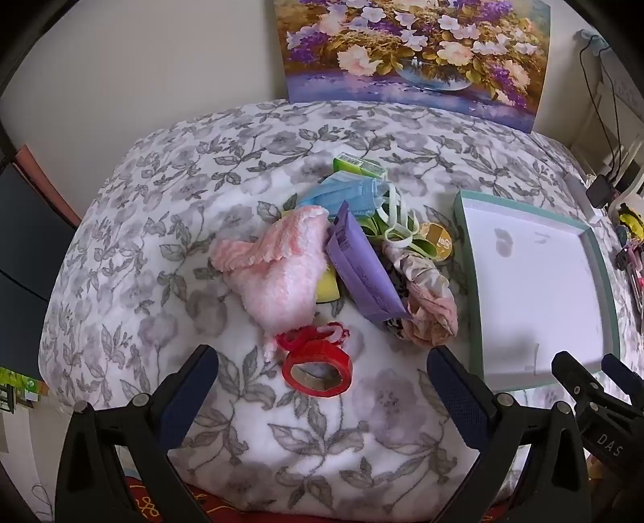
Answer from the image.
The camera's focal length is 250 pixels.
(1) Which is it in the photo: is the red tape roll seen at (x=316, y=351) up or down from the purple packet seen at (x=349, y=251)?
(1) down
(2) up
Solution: 1
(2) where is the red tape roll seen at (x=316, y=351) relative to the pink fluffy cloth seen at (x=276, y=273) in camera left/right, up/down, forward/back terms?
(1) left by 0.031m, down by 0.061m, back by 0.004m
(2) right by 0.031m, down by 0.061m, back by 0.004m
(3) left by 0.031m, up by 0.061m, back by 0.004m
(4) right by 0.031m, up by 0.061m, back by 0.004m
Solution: 2
